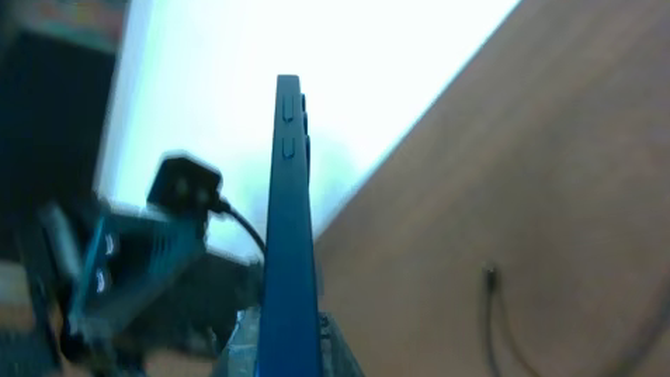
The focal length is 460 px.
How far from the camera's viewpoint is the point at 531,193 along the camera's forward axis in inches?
17.29

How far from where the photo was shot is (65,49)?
179.8 cm

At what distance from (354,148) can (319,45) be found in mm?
190

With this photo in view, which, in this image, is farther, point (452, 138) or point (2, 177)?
point (2, 177)

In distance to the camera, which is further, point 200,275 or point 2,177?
point 2,177

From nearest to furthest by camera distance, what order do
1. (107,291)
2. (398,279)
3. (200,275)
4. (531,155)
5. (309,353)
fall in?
(309,353)
(107,291)
(200,275)
(531,155)
(398,279)

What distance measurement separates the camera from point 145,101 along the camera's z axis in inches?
21.99

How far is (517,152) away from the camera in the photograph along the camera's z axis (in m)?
0.46

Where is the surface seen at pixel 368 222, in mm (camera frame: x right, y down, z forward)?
(48, 50, 688)

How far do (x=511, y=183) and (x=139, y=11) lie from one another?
42.3 centimetres

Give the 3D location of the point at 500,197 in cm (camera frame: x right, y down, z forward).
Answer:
(16.5, 0.8, 47.1)

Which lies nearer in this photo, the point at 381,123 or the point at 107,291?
the point at 107,291

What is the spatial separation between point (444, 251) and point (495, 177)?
0.10 meters

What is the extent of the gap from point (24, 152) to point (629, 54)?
2057 mm

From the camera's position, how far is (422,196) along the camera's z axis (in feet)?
1.92

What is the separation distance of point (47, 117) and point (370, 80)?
1749 millimetres

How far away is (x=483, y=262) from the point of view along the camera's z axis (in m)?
0.47

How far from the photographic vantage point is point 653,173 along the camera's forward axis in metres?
0.35

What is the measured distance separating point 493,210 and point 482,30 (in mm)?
217

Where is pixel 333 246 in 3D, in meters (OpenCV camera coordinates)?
(-0.004, 0.097, 0.778)

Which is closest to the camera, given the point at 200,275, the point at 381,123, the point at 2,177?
the point at 200,275

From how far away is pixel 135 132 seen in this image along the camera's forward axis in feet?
1.96

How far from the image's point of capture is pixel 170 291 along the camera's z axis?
275 millimetres
